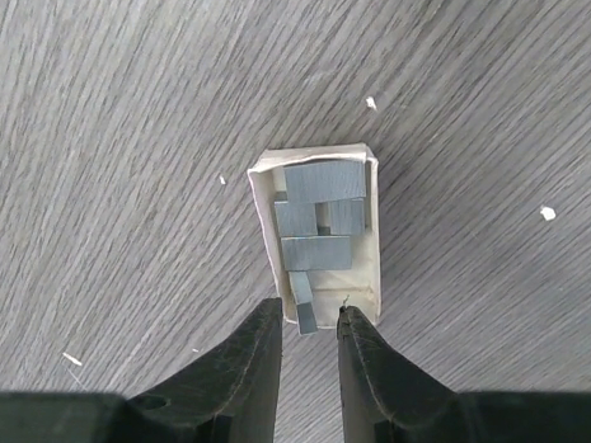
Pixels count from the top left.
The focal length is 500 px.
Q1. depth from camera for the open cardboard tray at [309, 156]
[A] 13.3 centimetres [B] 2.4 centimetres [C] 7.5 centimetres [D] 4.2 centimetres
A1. [A] 13.3 centimetres

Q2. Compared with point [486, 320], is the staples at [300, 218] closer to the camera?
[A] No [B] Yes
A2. [B] Yes

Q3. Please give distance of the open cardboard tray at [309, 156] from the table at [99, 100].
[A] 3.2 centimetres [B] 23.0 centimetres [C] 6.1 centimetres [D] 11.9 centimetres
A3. [C] 6.1 centimetres

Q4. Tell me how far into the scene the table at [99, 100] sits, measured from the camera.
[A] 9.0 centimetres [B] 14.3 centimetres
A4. [B] 14.3 centimetres

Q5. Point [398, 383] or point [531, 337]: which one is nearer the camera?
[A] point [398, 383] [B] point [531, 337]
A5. [A] point [398, 383]

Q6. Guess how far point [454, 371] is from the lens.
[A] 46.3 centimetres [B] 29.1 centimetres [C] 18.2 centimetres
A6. [C] 18.2 centimetres

